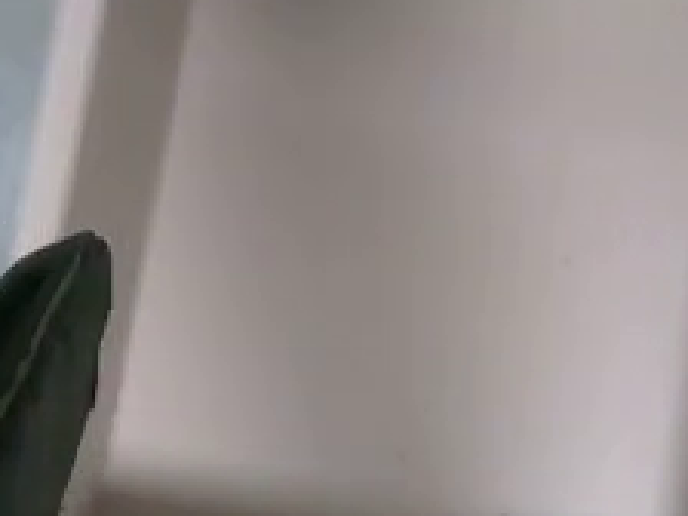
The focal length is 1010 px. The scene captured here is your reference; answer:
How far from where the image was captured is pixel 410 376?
0.533 metres

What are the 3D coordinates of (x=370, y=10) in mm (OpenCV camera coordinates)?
(15, -129, 534)

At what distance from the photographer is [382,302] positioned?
535 mm

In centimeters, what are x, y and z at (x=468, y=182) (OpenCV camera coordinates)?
(6.6, -3.9, 53.0)

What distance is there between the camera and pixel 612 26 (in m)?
0.519

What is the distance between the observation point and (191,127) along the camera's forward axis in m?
0.541

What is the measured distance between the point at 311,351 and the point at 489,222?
116mm

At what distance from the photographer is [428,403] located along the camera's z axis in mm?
532

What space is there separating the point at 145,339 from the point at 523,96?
23.5cm

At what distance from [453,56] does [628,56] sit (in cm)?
9.1

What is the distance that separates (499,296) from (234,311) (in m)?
0.139

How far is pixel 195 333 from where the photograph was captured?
21.33 inches

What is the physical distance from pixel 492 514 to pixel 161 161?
0.252 metres

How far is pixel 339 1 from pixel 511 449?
252mm

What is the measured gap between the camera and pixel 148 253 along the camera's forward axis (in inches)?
21.19

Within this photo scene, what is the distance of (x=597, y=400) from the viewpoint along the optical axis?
0.521 m

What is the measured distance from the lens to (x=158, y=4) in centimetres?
49.1

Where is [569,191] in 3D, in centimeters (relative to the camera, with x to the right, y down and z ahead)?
(11.8, -3.4, 52.3)
